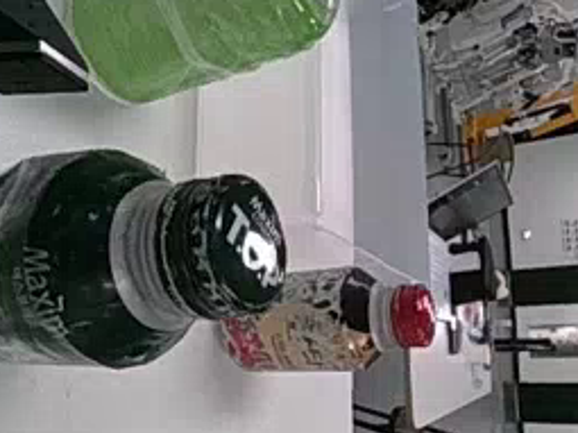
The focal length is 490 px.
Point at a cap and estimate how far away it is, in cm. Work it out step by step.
Location: (221, 241)
Edges: (211, 180), (232, 316)
Span in the image = sqrt((232 - 211)^2 + (316 - 180)^2) = 138 px
True span ≈ 3.3 cm
Depth = focal length * true span / span in the image = 490 * 3.3 / 138 = 11.7 cm
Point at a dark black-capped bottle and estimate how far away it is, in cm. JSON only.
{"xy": [80, 255], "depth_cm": 10.1}
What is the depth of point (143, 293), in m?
0.109
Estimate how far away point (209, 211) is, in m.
0.109
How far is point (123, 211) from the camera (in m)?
0.104
